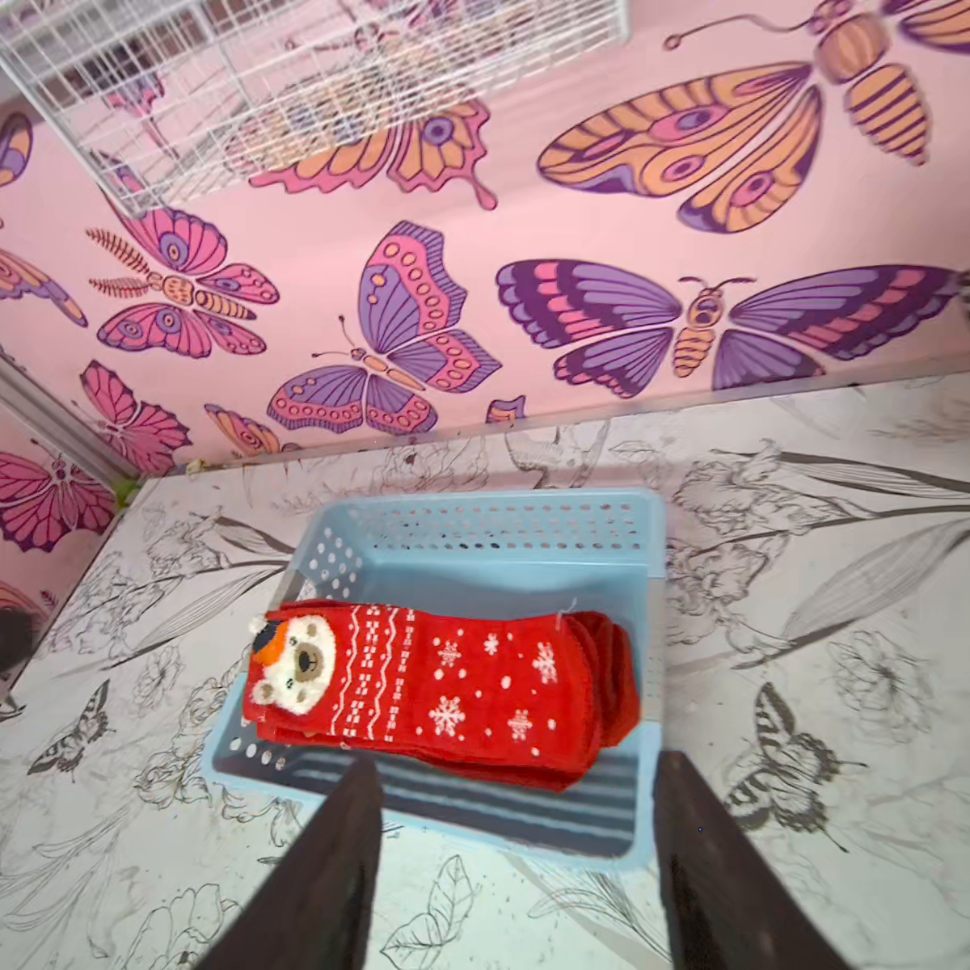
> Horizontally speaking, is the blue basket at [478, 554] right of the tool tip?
nope
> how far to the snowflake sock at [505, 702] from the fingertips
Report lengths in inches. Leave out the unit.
10.8
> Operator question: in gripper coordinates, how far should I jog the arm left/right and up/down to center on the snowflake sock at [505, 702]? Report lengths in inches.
left 0.3 / down 7.6
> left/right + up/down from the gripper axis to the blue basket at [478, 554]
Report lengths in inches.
left 1.4 / down 7.1
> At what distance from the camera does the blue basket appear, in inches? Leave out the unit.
18.8
